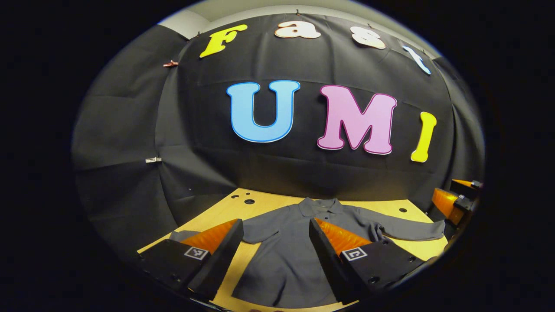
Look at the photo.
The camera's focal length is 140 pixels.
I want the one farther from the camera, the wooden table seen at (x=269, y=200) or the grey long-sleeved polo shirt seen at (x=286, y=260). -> the wooden table
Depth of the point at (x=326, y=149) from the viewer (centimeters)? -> 56.9 centimeters
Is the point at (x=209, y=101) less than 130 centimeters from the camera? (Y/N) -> Y
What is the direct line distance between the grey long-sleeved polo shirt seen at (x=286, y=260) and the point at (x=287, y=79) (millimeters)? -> 734 millimeters
